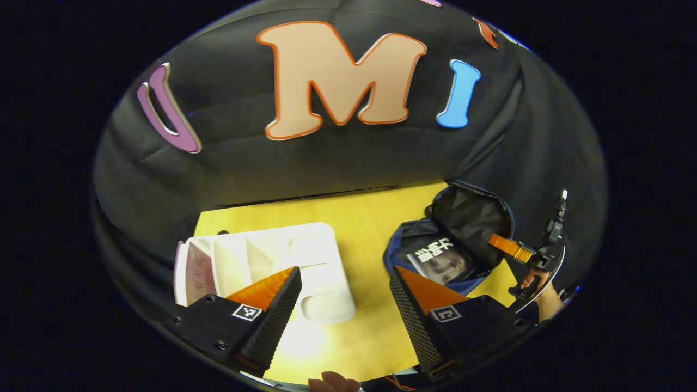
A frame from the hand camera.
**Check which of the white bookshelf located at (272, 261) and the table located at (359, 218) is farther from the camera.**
The table.

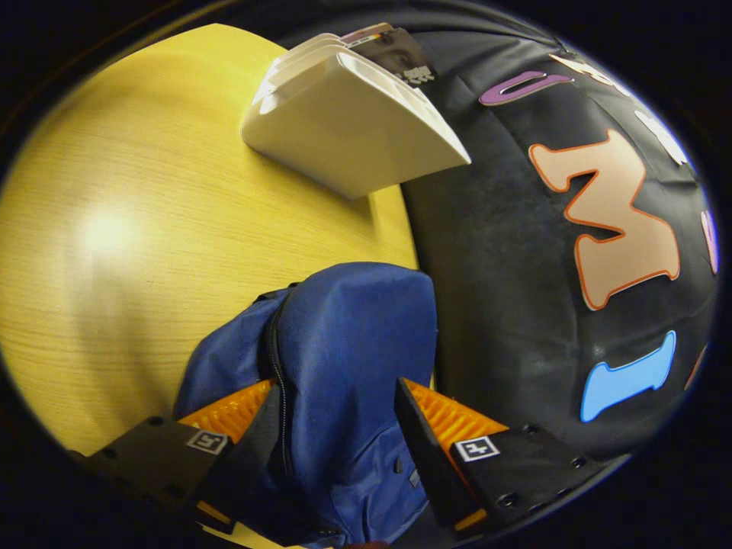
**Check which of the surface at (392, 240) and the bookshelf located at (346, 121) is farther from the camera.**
The surface at (392, 240).

